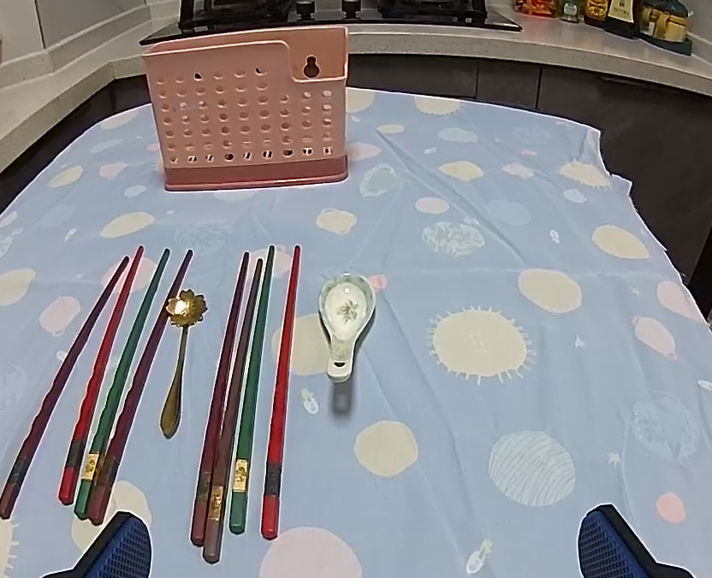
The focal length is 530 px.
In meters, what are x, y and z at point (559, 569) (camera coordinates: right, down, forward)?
(0.096, 0.128, 0.209)

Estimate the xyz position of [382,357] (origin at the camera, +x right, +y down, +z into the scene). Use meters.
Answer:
(0.017, 0.042, 0.324)

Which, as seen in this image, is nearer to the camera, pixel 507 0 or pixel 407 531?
pixel 407 531

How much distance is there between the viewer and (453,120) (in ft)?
2.122

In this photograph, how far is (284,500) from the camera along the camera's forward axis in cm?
24.6

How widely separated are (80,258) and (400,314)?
0.283 metres

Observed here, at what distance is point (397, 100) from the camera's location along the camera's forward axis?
0.678 meters

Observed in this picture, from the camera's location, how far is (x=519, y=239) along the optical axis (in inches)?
17.00

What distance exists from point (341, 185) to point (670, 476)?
1.238ft

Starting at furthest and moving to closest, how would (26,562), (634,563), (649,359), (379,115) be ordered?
1. (379,115)
2. (649,359)
3. (26,562)
4. (634,563)

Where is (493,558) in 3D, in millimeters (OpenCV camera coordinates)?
(64, 123, 217)

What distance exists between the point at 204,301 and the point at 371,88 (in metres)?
0.701

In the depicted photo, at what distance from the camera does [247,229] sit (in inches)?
17.40

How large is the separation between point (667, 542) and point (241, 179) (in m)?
0.464

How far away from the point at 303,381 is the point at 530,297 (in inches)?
6.89

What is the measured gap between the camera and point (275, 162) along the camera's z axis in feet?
1.640

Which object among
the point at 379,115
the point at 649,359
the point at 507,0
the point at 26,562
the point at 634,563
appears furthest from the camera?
the point at 507,0

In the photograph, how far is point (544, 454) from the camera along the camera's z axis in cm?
26.4

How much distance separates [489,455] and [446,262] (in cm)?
17.5

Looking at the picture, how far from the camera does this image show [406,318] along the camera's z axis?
35.1 centimetres

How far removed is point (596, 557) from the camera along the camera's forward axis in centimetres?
9.4

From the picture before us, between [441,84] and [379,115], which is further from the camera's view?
[441,84]

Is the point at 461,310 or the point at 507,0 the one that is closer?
the point at 461,310
